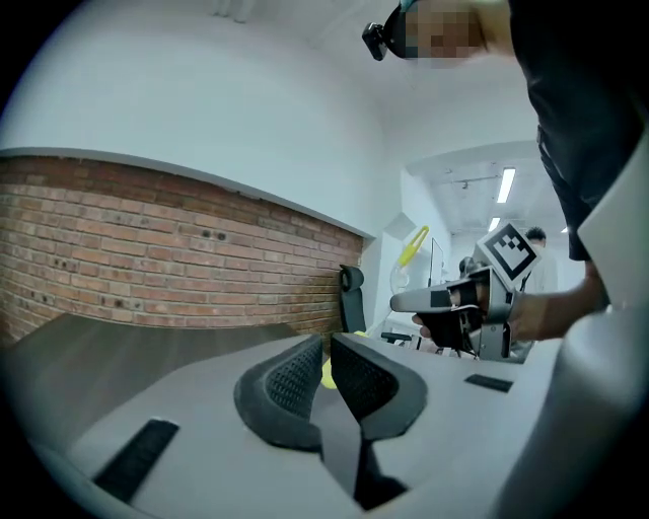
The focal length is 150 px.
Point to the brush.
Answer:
(414, 247)

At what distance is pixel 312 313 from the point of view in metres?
0.981

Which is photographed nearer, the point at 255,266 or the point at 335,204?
the point at 255,266

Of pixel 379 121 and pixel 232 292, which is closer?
pixel 232 292

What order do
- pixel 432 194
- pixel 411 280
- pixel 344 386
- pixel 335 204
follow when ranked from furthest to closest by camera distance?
pixel 432 194 → pixel 411 280 → pixel 335 204 → pixel 344 386

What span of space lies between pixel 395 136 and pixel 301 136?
3.755 ft

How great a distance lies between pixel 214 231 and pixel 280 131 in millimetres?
599

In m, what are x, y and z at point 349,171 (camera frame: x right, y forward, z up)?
(0.165, 0.980, 0.605)

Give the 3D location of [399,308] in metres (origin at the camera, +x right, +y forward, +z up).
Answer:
(0.095, 0.182, -0.065)

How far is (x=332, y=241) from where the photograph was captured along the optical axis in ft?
3.540

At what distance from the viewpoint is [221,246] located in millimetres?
626

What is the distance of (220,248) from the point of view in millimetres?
624

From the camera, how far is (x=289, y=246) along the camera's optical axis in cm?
86.3

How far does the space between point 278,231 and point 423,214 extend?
7.811ft

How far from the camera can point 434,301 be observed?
5.98 inches

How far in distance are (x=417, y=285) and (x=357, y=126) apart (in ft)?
6.867

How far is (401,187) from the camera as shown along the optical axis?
107.8cm

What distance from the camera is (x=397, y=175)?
111.4cm
